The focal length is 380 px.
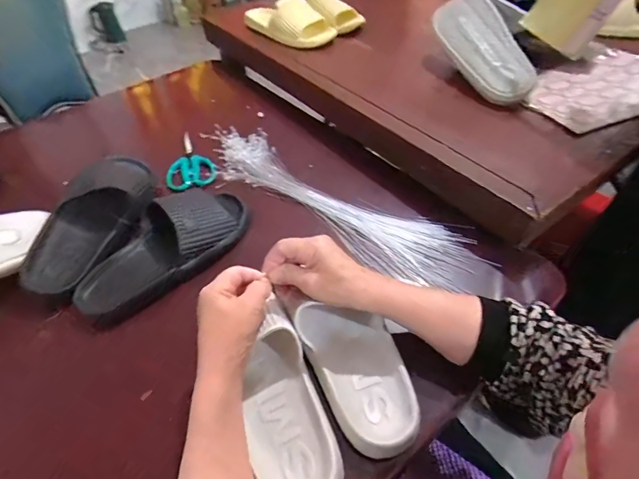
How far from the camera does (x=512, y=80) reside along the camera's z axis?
660 mm

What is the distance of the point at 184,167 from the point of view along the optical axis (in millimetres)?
676

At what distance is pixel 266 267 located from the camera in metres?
0.42

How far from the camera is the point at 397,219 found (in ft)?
1.90

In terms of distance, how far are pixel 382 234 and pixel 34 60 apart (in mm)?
1486

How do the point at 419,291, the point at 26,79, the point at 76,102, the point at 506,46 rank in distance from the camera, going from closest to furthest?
1. the point at 419,291
2. the point at 506,46
3. the point at 26,79
4. the point at 76,102

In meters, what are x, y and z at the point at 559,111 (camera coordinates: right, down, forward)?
(0.400, -0.214, 0.629)

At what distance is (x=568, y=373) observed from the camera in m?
0.34

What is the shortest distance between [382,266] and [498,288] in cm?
15.5

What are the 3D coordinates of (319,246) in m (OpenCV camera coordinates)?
(0.000, 0.007, 0.397)

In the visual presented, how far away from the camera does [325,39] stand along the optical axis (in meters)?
0.85

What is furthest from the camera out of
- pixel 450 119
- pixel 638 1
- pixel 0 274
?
pixel 638 1

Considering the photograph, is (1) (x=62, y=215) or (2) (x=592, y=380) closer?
(2) (x=592, y=380)

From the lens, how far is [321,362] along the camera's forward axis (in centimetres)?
42.1

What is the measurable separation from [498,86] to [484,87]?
0.04m

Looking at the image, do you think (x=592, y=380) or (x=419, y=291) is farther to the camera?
(x=419, y=291)

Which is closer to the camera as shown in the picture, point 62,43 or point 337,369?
point 337,369

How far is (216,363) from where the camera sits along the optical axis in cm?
33.1

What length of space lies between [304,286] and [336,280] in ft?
0.12

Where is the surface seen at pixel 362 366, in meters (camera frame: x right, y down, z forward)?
(0.047, 0.141, 0.421)

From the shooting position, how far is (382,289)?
393mm

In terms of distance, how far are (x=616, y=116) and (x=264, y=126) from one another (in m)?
0.66

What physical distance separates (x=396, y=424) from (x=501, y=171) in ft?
1.25
